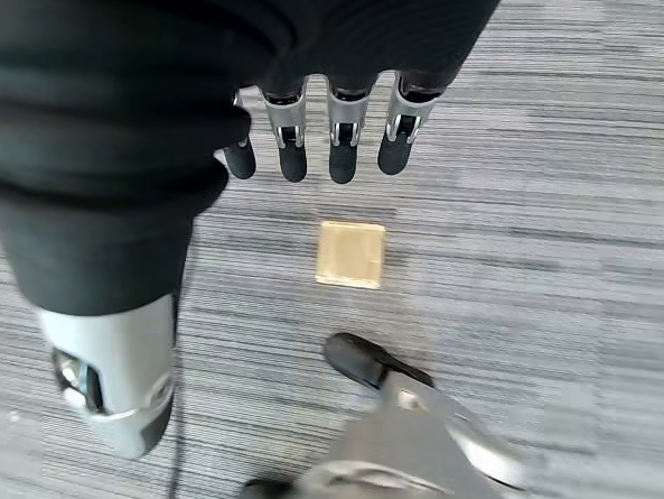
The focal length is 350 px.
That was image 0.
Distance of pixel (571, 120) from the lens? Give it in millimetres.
about 593mm
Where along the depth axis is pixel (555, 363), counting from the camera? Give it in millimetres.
about 561mm
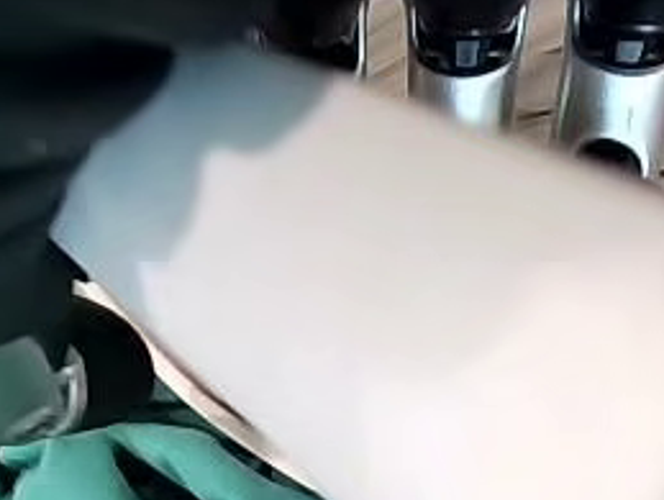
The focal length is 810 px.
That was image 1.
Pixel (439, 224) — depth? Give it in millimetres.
about 68mm
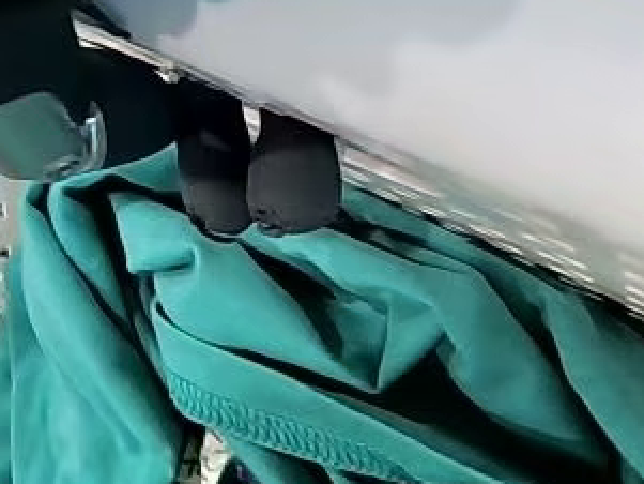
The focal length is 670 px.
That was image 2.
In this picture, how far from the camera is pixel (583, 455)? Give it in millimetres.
about 157mm
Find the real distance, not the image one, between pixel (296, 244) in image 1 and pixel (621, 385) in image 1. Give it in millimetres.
about 30mm
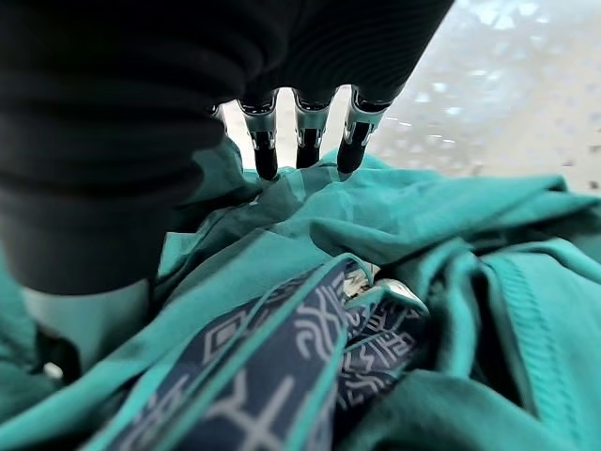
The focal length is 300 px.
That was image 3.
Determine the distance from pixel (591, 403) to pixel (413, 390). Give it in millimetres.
about 38mm
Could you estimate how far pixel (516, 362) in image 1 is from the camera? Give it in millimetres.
about 62mm
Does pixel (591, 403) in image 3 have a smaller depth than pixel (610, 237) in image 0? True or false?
true
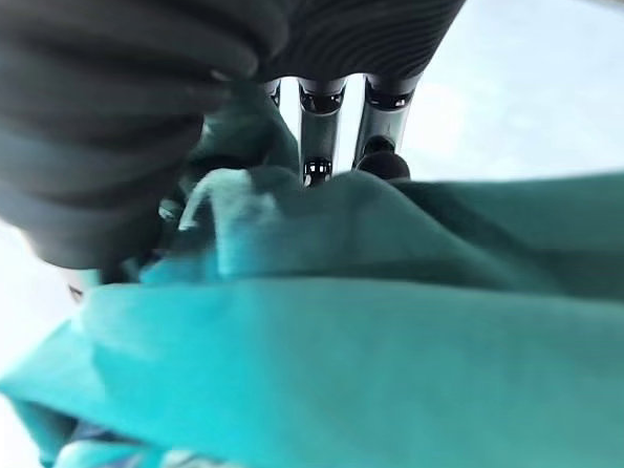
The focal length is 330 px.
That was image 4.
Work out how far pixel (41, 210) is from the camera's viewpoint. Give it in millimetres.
about 60mm
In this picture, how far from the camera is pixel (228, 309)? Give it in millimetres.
about 67mm
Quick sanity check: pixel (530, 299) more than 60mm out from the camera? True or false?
true
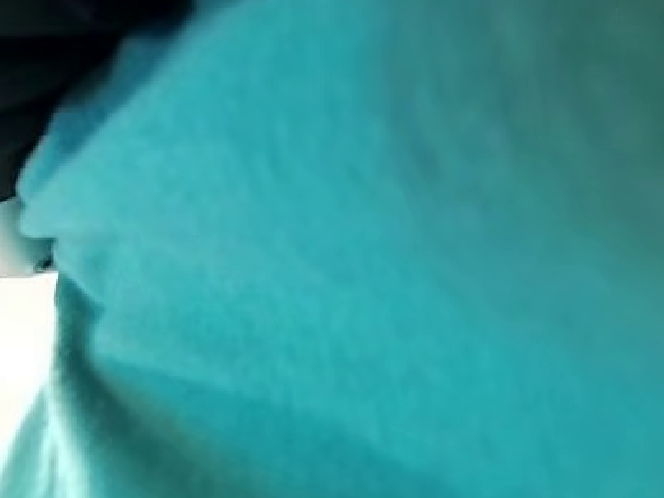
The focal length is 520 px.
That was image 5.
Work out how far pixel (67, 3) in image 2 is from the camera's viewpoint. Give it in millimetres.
about 64mm
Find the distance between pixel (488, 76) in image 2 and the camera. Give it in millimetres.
about 62mm
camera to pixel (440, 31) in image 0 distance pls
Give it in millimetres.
about 75mm
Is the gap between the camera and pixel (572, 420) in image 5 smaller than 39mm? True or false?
false
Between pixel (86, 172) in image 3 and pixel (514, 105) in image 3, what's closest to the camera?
pixel (86, 172) in image 3
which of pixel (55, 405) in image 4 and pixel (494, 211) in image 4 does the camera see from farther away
pixel (494, 211) in image 4
